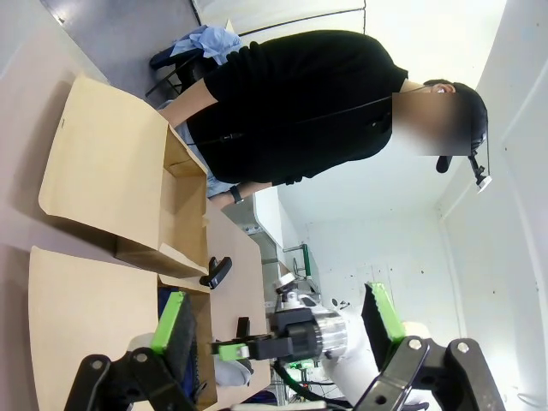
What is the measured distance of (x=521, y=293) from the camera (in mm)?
2022

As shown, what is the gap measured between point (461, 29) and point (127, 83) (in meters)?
3.174

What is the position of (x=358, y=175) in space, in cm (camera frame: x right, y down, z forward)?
(99.7, -40.2, 355.8)

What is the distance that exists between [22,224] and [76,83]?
21.5 cm

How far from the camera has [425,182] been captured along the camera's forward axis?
356.8 cm

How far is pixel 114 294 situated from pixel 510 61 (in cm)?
321.2

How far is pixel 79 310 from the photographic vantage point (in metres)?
0.288

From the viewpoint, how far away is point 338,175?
3566mm

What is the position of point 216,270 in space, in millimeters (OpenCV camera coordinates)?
(-147, 153, 773)

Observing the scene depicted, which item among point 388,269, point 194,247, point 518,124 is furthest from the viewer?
point 388,269

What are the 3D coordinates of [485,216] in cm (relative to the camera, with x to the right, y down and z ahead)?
(222.7, 6.4, 273.3)

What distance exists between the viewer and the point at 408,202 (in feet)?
12.746

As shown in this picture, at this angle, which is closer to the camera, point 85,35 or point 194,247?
point 194,247

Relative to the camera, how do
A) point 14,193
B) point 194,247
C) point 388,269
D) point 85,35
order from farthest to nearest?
point 388,269
point 85,35
point 194,247
point 14,193

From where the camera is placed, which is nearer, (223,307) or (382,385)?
(382,385)

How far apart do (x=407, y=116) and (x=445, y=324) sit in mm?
3451

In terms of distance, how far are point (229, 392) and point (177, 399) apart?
0.804m

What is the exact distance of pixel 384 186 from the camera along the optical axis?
12.079ft

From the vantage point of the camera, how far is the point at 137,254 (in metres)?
0.454

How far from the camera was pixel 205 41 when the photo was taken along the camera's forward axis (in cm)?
206.1

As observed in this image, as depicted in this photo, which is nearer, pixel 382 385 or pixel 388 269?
pixel 382 385

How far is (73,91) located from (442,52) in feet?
11.587

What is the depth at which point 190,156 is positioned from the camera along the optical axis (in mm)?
612
